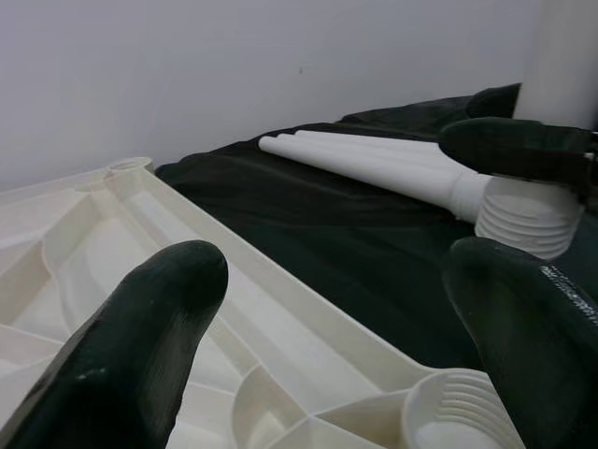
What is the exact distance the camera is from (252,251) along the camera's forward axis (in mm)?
268

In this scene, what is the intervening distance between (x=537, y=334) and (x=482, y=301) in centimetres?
1.8

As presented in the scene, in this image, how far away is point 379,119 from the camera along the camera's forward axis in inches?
28.89

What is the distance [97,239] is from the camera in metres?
0.359

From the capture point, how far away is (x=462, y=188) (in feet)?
1.059

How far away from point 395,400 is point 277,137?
20.22 inches

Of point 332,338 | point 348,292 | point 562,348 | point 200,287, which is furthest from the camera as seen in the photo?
point 348,292

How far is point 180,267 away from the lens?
0.266ft

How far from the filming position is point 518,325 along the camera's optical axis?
0.073 metres

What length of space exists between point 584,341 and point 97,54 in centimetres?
57.2

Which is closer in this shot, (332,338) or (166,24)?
(332,338)

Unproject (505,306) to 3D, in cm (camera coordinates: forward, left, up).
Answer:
(7.7, -4.1, -1.7)

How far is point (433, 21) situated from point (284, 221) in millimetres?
731

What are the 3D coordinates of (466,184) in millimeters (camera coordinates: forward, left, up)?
(322, -137, 33)

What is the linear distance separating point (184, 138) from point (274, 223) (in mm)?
305

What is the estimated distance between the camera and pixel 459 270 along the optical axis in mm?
92

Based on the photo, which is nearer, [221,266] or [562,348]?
[562,348]

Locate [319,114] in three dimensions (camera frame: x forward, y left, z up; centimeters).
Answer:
(75.0, -3.0, 21.4)

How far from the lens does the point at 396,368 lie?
168mm

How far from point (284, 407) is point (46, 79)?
49.5 centimetres

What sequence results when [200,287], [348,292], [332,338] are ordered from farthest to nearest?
[348,292] > [332,338] > [200,287]

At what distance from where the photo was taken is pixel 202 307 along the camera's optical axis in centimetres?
8.6
